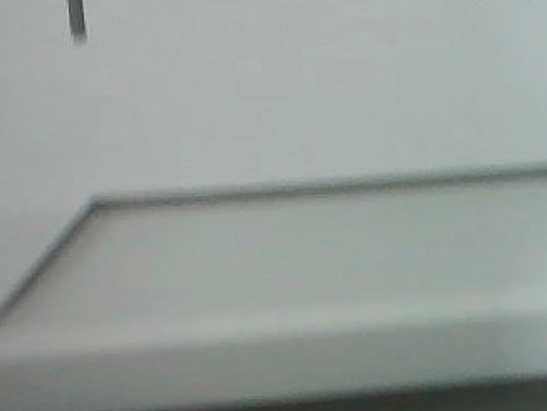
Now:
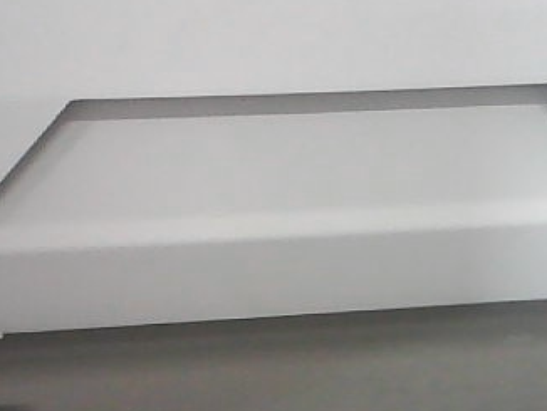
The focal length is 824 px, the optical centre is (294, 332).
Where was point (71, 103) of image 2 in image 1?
[94, 203]
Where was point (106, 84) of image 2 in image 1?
[129, 182]
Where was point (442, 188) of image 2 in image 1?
[465, 270]
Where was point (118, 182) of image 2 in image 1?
[141, 275]
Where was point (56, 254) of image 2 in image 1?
[80, 348]
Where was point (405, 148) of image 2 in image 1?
[426, 232]
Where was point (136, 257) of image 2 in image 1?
[160, 348]
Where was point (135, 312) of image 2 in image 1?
[159, 404]
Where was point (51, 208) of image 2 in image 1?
[75, 303]
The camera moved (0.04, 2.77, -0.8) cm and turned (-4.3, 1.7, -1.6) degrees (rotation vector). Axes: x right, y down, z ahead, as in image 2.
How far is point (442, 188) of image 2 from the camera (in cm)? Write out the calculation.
Same point in image 1: (465, 270)
Lens distortion: small
Corrected for the turn = (465, 270) rotated by (4.3, -1.7, 1.6) degrees = (443, 212)
Disparity in y = 212 - 188 = 24 px
Pixels from centre = 212 - 332 = -120 px
Depth = (focal length * move down - pixels from centre * move ahead) / disparity = (824 * 2.77 - (-120) * (-0.8)) / 24 = (2282.48 - 96) / 24 = 2186.48 / 24 = 91.1 cm
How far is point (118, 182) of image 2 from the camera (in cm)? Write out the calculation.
Same point in image 1: (141, 275)
Lens distortion: small
Corrected for the turn = (141, 275) rotated by (4.3, -1.7, 1.6) degrees = (117, 207)
Disparity in y = 207 - 182 = 25 px
Pixels from centre = 207 - 332 = -125 px
Depth = (focal length * move down - pixels from centre * move ahead) / disparity = (824 * 2.77 - (-125) * (-0.8)) / 25 = (2282.48 - 100) / 25 = 2182.48 / 25 = 87.3 cm
